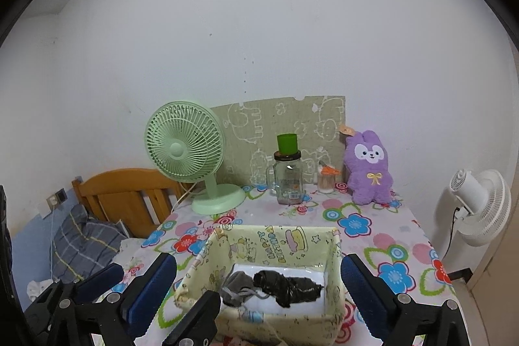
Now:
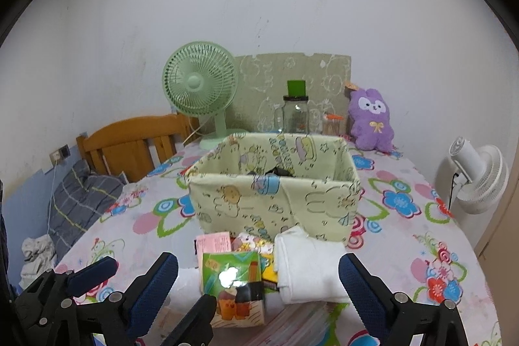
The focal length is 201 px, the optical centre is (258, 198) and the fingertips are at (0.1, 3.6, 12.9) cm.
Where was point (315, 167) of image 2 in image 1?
[307, 257]
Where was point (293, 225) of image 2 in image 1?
[280, 341]
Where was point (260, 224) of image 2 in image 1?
[250, 335]
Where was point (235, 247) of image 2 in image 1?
out of view
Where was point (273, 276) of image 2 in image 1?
out of view
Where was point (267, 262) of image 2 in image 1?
out of view
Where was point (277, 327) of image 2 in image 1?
out of view
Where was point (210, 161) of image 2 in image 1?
[197, 271]
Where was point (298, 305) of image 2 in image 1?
out of view
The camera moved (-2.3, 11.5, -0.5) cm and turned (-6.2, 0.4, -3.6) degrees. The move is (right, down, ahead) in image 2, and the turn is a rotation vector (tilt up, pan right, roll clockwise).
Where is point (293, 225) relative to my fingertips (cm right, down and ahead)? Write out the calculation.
Match in image 1: (280, 341)
Lens distortion: too large to triangulate
Depth ≈ 21.7 cm
Right of the camera = (x - centre x) * depth / focal length = (293 - 258) * 21.7 / 201 = 3.8 cm
Down from the camera = (y - centre y) * depth / focal length = (225 - 198) * 21.7 / 201 = 2.9 cm
From the fingertips = (right, down, depth) - fingertips = (3.8, 2.9, 21.7) - (0.1, 3.6, 12.9) = (3.7, -0.7, 8.8) cm
If I closed now, would that point be between the fingertips? no
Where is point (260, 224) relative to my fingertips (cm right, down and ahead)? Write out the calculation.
Match in image 1: (250, 335)
Lens distortion: too large to triangulate
Depth ≈ 22.9 cm
Right of the camera = (x - centre x) * depth / focal length = (260 - 258) * 22.9 / 201 = 0.2 cm
Down from the camera = (y - centre y) * depth / focal length = (224 - 198) * 22.9 / 201 = 3.0 cm
From the fingertips = (right, down, depth) - fingertips = (0.2, 3.0, 22.9) - (0.1, 3.6, 12.9) = (0.1, -0.6, 10.0) cm
If I closed now, would that point be between the fingertips? no
